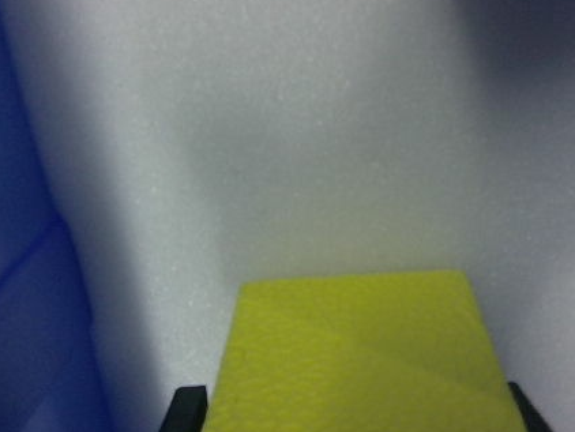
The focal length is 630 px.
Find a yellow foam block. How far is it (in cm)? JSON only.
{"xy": [363, 401], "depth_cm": 11.9}
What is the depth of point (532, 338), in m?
0.174
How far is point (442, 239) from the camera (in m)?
0.165
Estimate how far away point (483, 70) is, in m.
0.148
